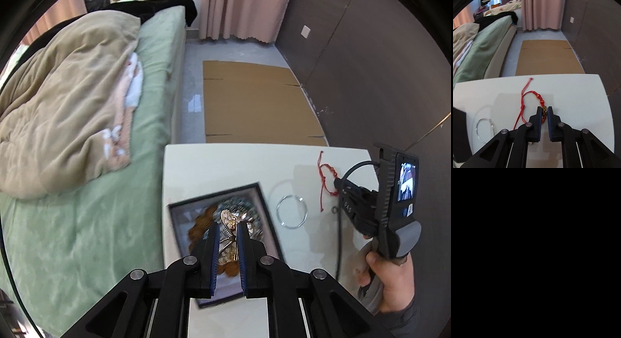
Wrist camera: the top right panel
Input: Checking: how far is the white tabletop at [575, 93] from my camera right now? Use a full sentence.
Output: The depth of the white tabletop at [575, 93] is 13.4 centimeters.
Input: The spot at [589, 103] — depth? Use a full sentence.
Output: From the viewpoint of this photo, the spot at [589, 103] is 12.1 centimeters away.
Input: So how much further back is the spot at [551, 68] than the spot at [573, 108], then? Use a full sentence.
Output: The front-to-back separation from the spot at [573, 108] back to the spot at [551, 68] is 62.8 centimeters.
